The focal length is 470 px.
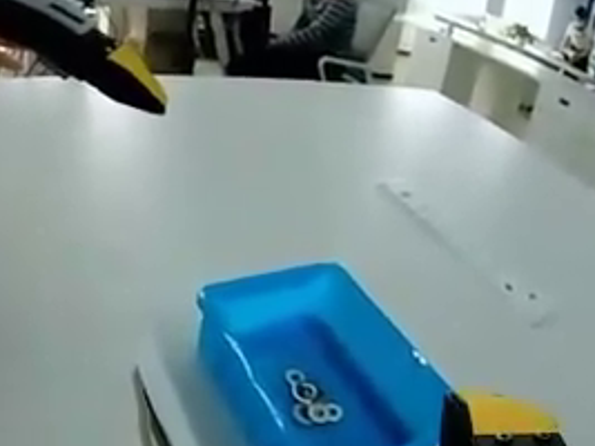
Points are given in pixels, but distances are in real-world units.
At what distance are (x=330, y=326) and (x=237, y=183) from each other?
0.241 m

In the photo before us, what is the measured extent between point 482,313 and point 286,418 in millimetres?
250

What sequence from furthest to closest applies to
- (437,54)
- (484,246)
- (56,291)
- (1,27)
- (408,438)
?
(437,54), (484,246), (56,291), (408,438), (1,27)

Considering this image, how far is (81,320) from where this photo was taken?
0.321m

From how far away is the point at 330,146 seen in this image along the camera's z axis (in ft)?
2.366

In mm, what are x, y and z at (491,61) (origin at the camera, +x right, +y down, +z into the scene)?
(1362, -1026, 2868)

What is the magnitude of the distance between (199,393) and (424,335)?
0.680 ft

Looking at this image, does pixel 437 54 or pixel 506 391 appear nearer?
pixel 506 391

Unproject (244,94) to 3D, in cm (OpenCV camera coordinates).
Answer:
(-9.5, -23.8, 85.2)

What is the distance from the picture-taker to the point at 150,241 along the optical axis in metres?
0.421

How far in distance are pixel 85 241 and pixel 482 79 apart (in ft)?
10.535

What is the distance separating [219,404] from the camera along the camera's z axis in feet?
0.968

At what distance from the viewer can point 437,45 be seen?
119.52 inches

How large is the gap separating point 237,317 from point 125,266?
11.9 centimetres

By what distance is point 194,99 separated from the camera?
0.774m

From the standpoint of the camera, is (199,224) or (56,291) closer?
(56,291)

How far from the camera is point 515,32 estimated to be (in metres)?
4.720

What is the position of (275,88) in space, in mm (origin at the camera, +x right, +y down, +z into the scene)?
(-40, -272, 931)

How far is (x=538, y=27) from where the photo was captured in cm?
521.2

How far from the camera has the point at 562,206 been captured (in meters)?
0.757

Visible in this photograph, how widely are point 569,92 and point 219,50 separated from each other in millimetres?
2019

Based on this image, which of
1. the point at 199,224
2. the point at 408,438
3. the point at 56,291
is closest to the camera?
the point at 408,438
